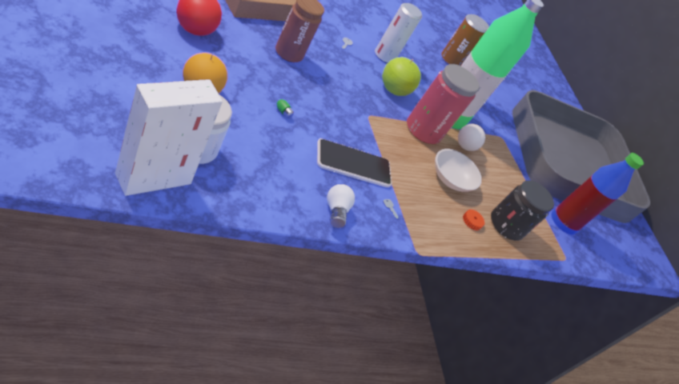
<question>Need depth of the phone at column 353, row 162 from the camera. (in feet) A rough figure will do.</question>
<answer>The depth of the phone at column 353, row 162 is 4 feet.</answer>
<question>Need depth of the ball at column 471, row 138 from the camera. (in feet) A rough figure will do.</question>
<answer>The depth of the ball at column 471, row 138 is 4 feet.</answer>
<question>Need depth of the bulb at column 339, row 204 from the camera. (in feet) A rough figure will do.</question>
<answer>The depth of the bulb at column 339, row 204 is 3 feet.</answer>
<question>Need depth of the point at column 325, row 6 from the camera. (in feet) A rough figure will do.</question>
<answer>The depth of the point at column 325, row 6 is 5 feet.</answer>
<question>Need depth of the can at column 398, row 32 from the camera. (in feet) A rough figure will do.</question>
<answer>The depth of the can at column 398, row 32 is 4 feet.</answer>
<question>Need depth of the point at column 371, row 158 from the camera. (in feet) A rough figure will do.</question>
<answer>The depth of the point at column 371, row 158 is 4 feet.</answer>
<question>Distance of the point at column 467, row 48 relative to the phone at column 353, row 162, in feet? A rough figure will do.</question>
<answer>The vector from the phone at column 353, row 162 to the point at column 467, row 48 has a length of 2 feet.</answer>
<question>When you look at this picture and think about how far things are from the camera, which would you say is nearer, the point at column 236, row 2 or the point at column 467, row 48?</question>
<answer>Between the point at column 236, row 2 and the point at column 467, row 48, the one closer to the camera is the point at column 236, row 2.</answer>
